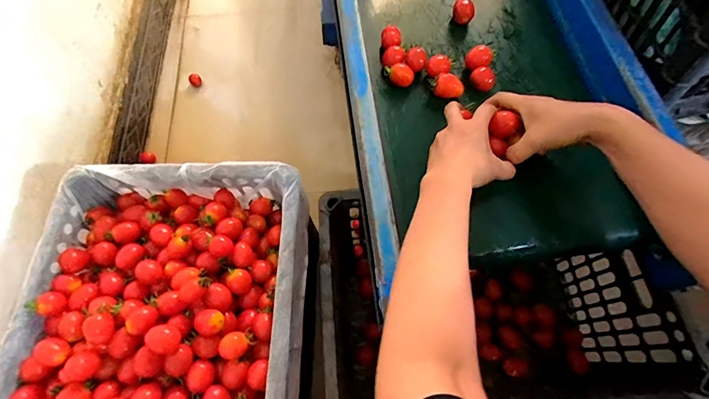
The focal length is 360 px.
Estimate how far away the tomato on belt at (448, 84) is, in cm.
50.5
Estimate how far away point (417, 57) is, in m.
0.507
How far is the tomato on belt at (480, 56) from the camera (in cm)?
52.4
